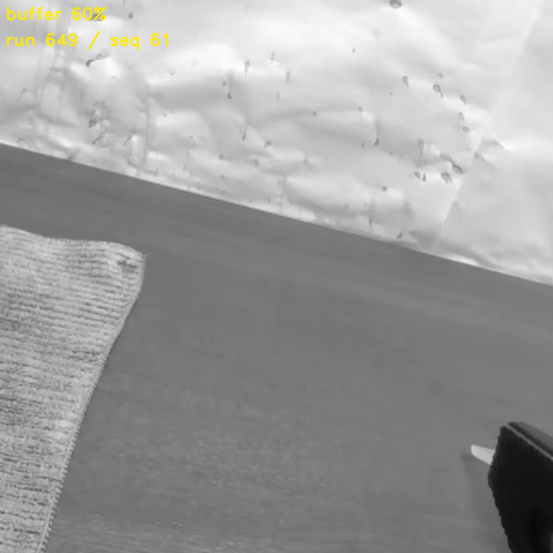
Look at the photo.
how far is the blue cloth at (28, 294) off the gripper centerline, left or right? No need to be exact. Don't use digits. sixteen centimetres to the left
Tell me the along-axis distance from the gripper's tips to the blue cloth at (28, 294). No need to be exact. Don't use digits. twenty-five centimetres
